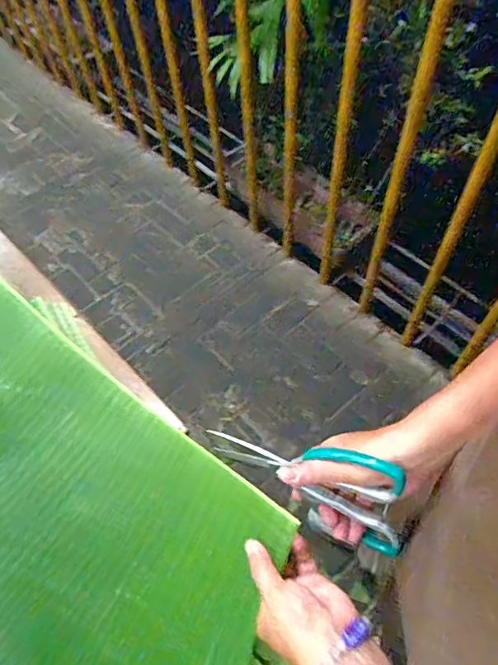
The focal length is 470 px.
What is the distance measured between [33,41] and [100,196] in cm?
106.6

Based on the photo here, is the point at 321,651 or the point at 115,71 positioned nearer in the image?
the point at 321,651

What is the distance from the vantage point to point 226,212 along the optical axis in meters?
1.972

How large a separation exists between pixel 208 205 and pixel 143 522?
5.351 feet

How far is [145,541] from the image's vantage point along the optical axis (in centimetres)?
55.1

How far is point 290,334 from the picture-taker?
5.244 ft

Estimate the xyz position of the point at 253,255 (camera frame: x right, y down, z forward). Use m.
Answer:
(0.017, -0.290, 1.784)

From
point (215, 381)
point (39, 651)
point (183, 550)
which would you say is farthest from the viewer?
point (215, 381)

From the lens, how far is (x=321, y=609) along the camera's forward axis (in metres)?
0.375

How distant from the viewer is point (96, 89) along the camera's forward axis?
2.135 m

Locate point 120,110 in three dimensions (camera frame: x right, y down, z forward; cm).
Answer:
(-58.8, -101.6, 218.0)

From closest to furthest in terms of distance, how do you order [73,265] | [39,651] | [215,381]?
[39,651] → [215,381] → [73,265]

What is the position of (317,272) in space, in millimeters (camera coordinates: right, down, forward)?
(254, -223, 1770)

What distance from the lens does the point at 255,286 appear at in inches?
69.20

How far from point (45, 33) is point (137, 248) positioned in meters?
1.134

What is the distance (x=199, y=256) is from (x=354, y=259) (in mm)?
564

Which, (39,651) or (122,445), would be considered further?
(122,445)

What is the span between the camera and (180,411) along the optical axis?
1512 mm

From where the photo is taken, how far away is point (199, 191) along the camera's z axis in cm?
202.4

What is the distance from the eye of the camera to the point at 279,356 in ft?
5.187

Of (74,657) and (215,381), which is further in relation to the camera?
(215,381)

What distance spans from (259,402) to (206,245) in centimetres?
64.4

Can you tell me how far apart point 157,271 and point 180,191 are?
16.96 inches
